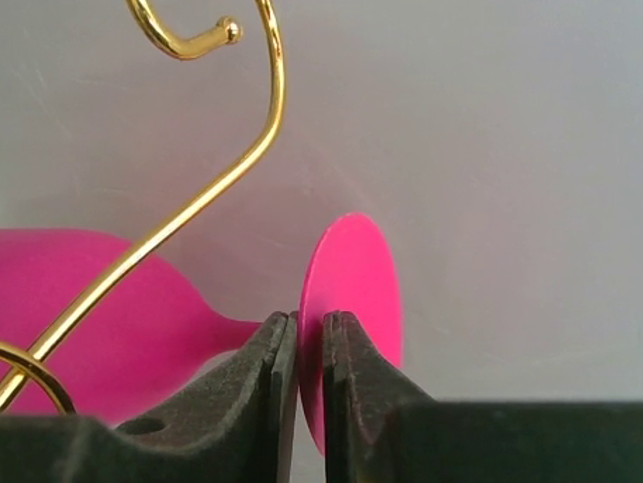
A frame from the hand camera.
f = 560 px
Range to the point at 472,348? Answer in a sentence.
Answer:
Its depth is about 22.1 cm.
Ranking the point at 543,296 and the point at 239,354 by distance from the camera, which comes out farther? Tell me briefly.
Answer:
The point at 543,296, I'd say.
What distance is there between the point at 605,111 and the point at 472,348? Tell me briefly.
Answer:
Just about 10.2 cm.
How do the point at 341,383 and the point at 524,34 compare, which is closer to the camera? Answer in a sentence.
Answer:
Pretty sure it's the point at 341,383.
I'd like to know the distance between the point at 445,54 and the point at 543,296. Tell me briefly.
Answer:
Around 9.3 cm.
